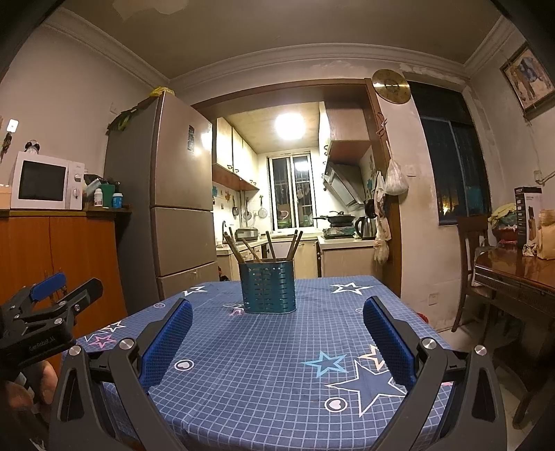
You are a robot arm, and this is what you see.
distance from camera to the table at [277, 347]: 363 millimeters.
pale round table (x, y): Not found.
